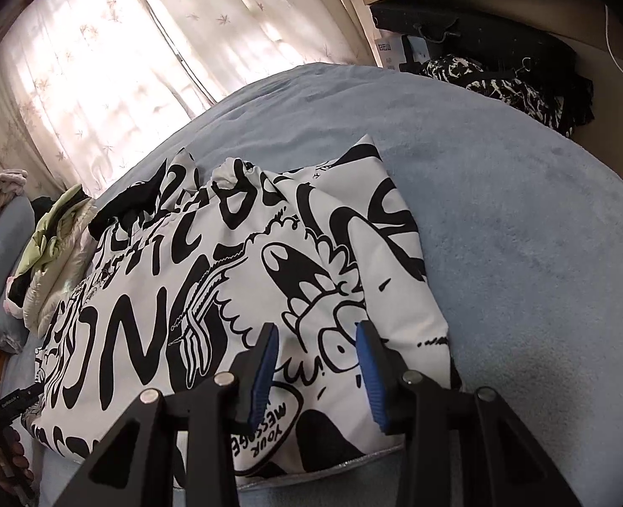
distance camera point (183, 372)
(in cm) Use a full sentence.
The depth of point (183, 372) is 13.2 centimeters.
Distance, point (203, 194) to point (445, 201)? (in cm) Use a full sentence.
The straight-line distance between point (203, 194) and point (445, 201) is 22.8 centimeters.
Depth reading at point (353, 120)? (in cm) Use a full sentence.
The depth at point (353, 120) is 28.7 centimeters.
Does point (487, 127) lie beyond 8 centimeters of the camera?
yes
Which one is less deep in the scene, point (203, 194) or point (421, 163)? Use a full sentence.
Of point (203, 194) and point (421, 163), the one in front from the camera's view is point (421, 163).
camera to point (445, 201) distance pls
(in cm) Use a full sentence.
Along the camera's viewing axis, point (445, 201) is 14.6 centimeters out.
